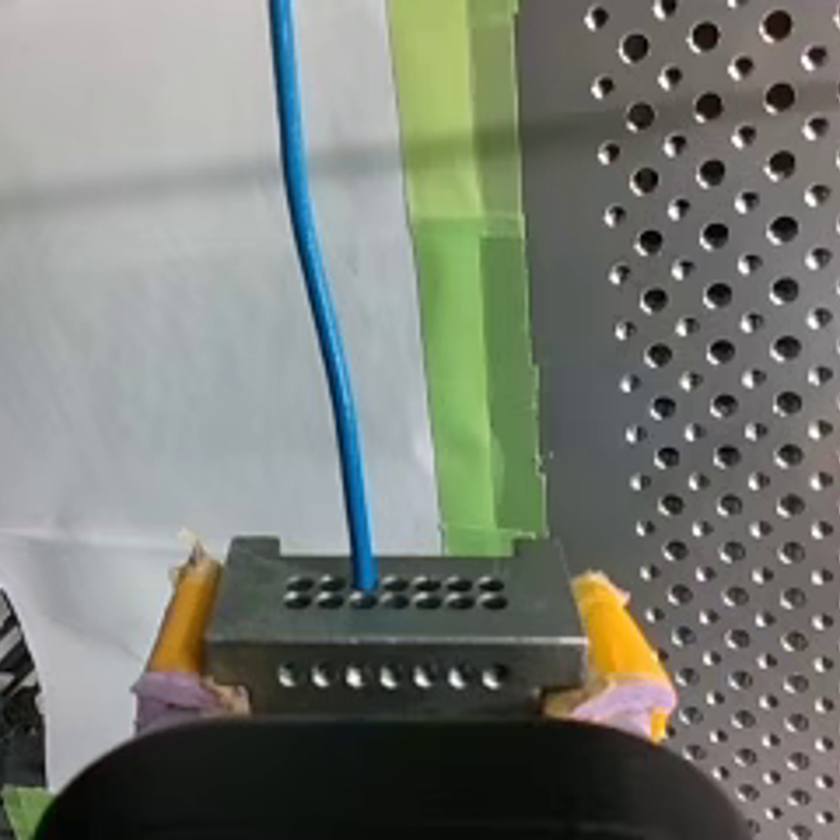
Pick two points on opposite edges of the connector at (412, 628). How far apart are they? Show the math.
True size ≈ 4.3 cm
Edges: (212, 624), (583, 633)
Size in the image = √((583 − 212)² + (633 − 624)²) = 371 px
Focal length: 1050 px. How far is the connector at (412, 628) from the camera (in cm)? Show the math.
Distance = focal length × true size / size in the image = 1050 × 4.3 / 371 = 12.2 cm
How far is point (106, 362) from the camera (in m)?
0.46
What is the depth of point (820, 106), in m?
0.31
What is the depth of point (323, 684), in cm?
12.2
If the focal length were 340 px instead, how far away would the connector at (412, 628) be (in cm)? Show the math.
Distance = focal length × true size / size in the image = 340 × 4.3 / 371 = 3.9 cm
